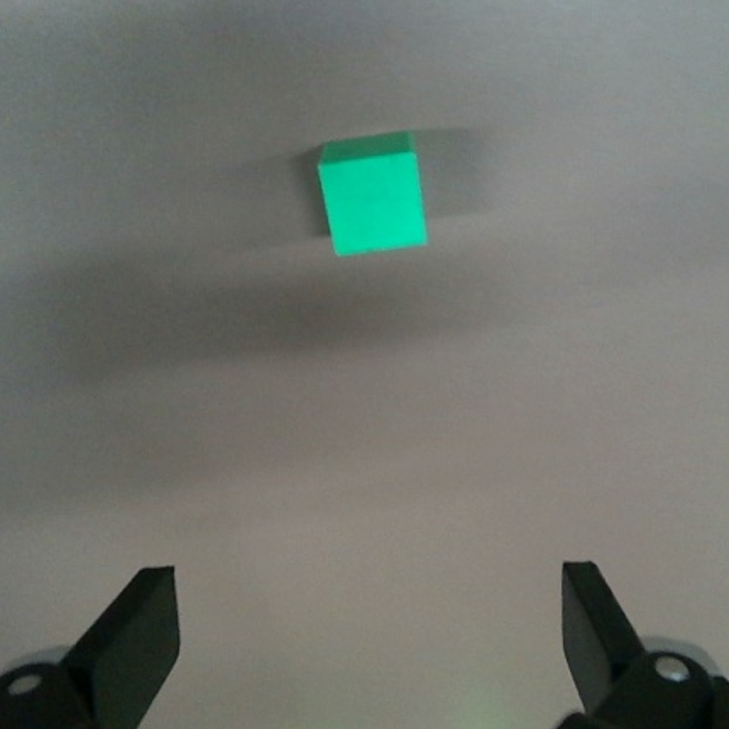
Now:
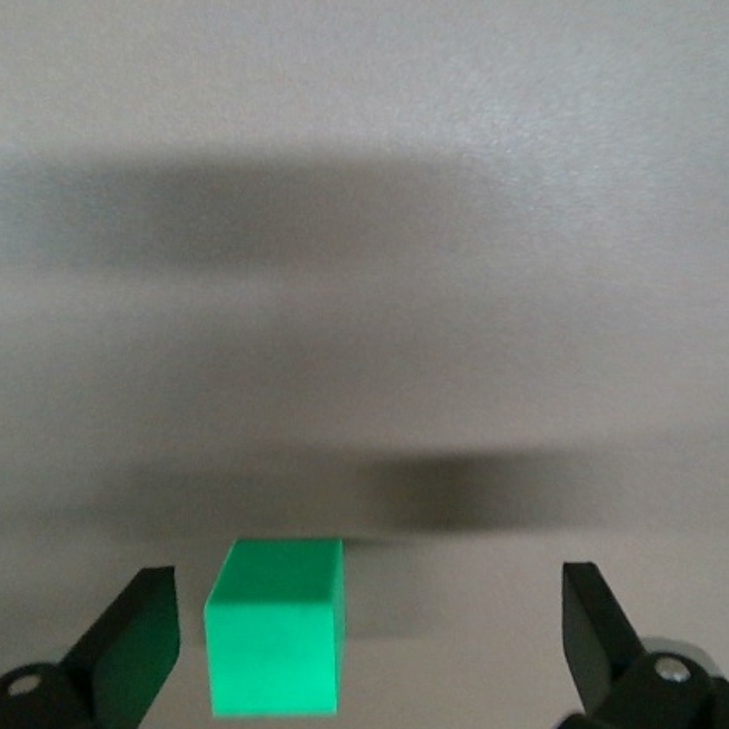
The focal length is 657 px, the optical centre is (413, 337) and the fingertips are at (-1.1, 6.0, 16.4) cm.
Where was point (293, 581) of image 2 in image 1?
[380, 146]
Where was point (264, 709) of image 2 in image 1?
[373, 244]
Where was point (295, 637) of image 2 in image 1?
[388, 183]
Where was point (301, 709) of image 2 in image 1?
[400, 243]
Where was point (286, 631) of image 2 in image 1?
[382, 178]
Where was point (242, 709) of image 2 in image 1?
[357, 246]
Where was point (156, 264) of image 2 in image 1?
out of view
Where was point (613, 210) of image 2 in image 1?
out of view
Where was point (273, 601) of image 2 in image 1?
[371, 152]
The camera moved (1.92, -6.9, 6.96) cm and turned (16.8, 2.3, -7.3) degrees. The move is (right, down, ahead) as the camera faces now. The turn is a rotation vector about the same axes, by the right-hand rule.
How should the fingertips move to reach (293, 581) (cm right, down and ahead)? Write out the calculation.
Same point in image 1: (380, 146)
Lens distortion: small
Without the rotation = (380, 146) rotated by (-16.8, -2.3, 7.3) degrees = (367, 339)
Parallax in y = 339 - 581 = -242 px
Pixels from centre = 339 - 337 = 2 px
Depth = (focal length * move down - pixels from centre * move ahead) / parallax = (657 * (-6.9) - 2 * 6.96) / (-242) = (-4533.3 - 13.92) / (-242) = -4547.22 / (-242) = 18.8 cm
Right of the camera = (x - centre x) * depth / focal length = (293 - 413) * 18.8 / 657 = -3.4 cm
Down from the camera = (y - centre y) * depth / focal length = (581 - 337) * 18.8 / 657 = 7.0 cm
From the fingertips = (right, down, depth) - fingertips = (-3.4, 7.0, 18.8) - (-1.1, 6.0, 16.4) = (-2.3, 1.0, 2.4) cm
Between the fingers? no
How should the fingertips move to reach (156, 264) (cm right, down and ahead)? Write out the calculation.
Same point in image 1: out of view, so can't triangulate
Estimated depth: about 18.2 cm
Right of the camera = (x - centre x) * depth / focal length = (156 - 413) * 18.2 / 657 = -7.1 cm
Down from the camera = (y - centre y) * depth / focal length = (264 - 337) * 18.2 / 657 = -2.0 cm
From the fingertips = (right, down, depth) - fingertips = (-7.1, -2.0, 18.2) - (-1.1, 6.0, 16.4) = (-6.0, -8.0, 1.8) cm
Between the fingers? no
